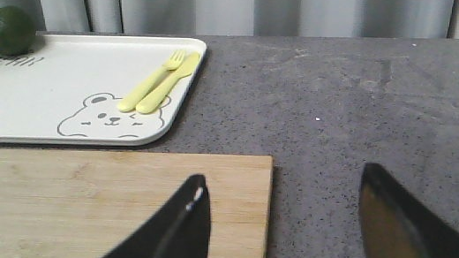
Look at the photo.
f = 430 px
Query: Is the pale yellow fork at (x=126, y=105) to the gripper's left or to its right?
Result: Left.
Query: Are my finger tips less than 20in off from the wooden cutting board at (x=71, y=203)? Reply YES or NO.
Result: YES.
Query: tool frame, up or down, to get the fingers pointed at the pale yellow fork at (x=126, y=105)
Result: Down.
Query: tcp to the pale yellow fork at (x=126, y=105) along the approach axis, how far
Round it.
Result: 36cm.
